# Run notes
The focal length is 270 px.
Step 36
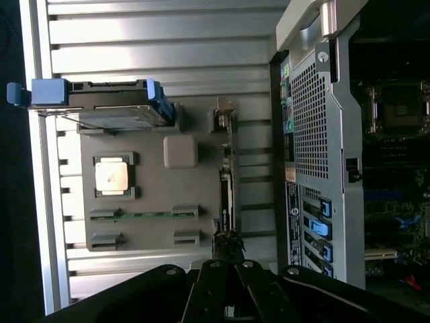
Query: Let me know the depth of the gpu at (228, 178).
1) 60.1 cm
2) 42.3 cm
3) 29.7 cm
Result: 3) 29.7 cm
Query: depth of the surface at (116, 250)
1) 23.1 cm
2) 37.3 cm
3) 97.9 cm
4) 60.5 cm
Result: 2) 37.3 cm
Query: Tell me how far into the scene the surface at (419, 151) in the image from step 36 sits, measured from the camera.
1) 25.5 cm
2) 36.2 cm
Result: 2) 36.2 cm
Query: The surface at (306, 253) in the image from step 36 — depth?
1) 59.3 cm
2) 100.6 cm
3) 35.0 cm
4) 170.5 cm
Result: 3) 35.0 cm
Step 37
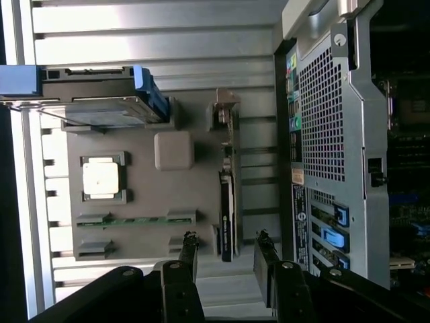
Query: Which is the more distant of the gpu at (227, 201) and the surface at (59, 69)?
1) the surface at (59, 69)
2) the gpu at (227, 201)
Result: 2) the gpu at (227, 201)
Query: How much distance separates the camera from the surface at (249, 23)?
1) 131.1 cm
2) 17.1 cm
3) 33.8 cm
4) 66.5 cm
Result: 3) 33.8 cm
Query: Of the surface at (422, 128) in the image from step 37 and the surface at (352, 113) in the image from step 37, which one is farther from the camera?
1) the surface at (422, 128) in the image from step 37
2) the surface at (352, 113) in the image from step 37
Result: 1) the surface at (422, 128) in the image from step 37
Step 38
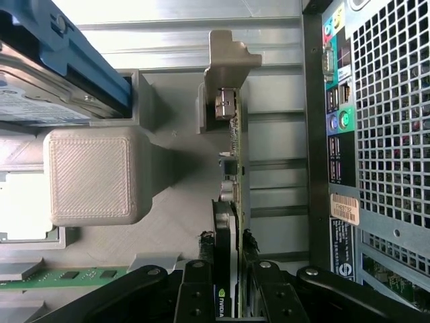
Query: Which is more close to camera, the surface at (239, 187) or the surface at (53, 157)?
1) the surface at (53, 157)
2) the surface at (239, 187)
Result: 1) the surface at (53, 157)
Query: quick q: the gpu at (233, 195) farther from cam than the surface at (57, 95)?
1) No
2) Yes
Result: 2) Yes
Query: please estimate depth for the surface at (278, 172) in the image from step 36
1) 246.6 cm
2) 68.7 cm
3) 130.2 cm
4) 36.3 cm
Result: 4) 36.3 cm
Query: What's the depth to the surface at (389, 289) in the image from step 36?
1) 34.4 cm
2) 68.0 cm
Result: 1) 34.4 cm
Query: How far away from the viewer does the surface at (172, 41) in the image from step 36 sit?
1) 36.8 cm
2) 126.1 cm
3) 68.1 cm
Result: 1) 36.8 cm
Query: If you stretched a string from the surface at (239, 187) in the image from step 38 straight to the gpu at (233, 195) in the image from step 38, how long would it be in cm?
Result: 0.8 cm
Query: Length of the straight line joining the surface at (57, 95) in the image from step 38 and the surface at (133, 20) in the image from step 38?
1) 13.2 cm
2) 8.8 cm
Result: 1) 13.2 cm
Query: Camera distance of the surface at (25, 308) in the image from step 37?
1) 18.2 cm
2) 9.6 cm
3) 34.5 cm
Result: 3) 34.5 cm
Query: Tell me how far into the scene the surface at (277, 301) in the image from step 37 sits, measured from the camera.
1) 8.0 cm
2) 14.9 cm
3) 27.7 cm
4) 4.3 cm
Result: 1) 8.0 cm
